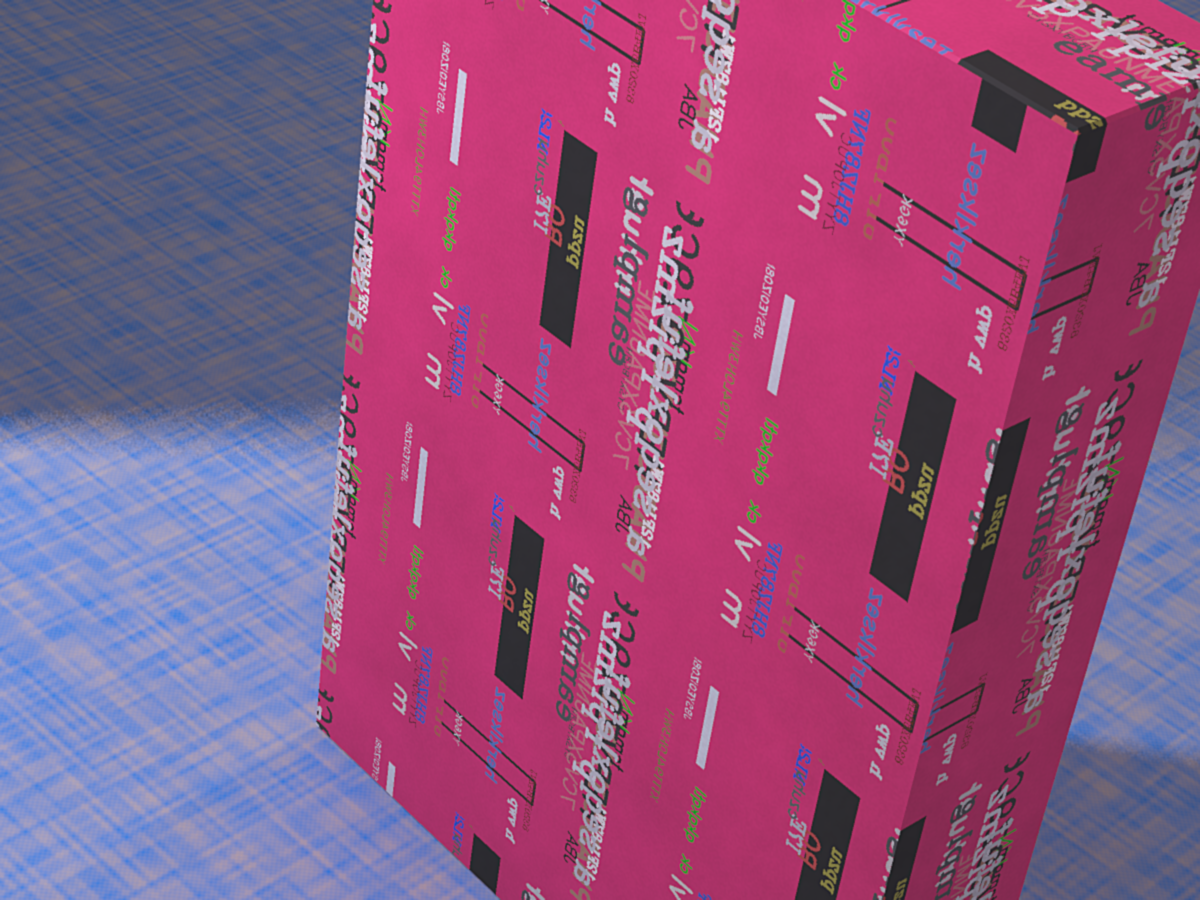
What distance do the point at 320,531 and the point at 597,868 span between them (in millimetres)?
189

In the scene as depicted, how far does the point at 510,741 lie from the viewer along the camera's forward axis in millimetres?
674

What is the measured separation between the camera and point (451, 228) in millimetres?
623

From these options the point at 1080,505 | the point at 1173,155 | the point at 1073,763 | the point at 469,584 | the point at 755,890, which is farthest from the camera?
the point at 1073,763

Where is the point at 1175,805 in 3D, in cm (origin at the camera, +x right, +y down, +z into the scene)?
(16.0, 9.9, 76.3)

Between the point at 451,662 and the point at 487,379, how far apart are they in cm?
8.7

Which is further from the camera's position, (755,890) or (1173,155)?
(755,890)

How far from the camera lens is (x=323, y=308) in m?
0.910

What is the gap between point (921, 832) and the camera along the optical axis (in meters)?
0.578

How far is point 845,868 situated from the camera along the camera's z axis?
23.18 inches

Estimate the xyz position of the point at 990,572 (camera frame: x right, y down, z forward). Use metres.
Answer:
(0.076, 0.024, 0.537)

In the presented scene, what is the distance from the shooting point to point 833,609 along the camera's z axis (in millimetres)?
564

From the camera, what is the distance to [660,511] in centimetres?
59.8

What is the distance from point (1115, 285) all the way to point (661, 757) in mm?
175

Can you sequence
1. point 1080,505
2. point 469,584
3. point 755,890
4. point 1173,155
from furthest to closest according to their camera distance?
point 469,584, point 755,890, point 1080,505, point 1173,155

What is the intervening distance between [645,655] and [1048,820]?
7.17 inches

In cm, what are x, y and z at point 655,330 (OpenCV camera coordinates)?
(1.2, -2.5, 57.9)

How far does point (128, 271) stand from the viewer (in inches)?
35.98

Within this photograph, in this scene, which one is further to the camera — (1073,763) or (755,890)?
(1073,763)

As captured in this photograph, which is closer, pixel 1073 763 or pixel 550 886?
pixel 550 886

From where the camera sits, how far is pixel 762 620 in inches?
22.95

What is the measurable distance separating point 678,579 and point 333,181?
410 mm

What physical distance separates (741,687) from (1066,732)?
2.84 inches
